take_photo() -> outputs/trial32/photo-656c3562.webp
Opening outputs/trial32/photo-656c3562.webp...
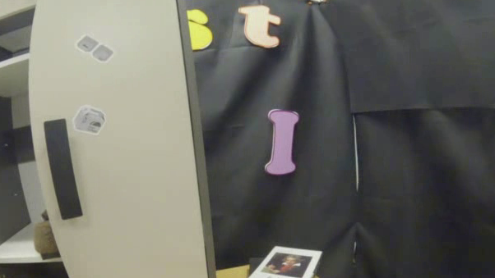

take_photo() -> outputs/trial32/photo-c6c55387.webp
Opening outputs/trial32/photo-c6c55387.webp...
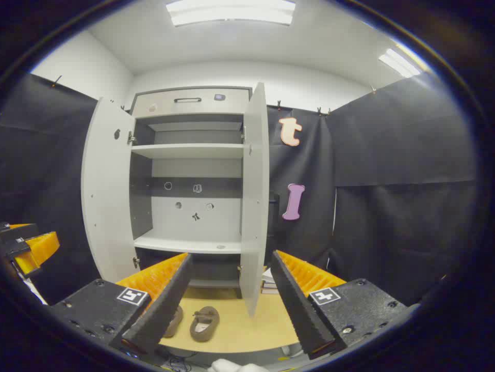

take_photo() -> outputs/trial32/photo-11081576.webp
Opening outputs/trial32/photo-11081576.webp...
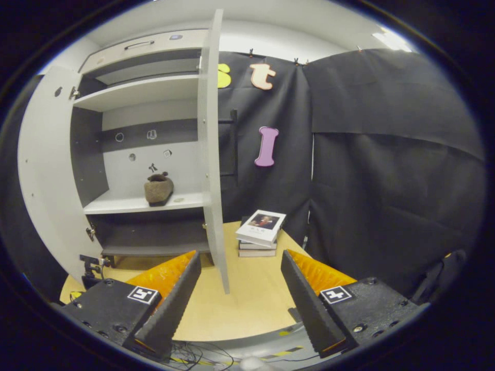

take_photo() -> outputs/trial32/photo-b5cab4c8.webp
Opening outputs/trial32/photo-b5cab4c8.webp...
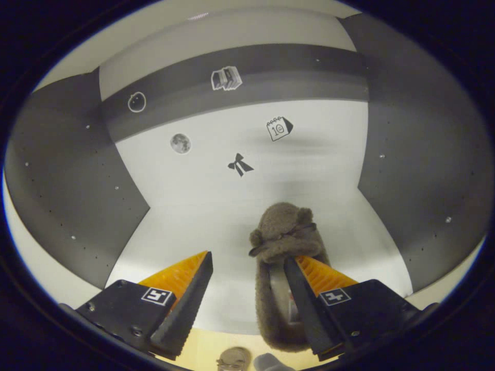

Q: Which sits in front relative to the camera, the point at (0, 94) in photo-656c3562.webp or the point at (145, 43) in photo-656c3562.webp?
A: The point at (145, 43) in photo-656c3562.webp.
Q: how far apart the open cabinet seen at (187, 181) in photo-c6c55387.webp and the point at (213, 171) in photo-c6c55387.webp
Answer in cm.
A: 15.6 cm.
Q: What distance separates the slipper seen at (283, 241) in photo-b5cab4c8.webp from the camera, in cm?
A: 13.8 cm.
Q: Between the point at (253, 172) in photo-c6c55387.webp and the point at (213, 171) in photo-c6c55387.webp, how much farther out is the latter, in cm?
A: 40.9 cm.
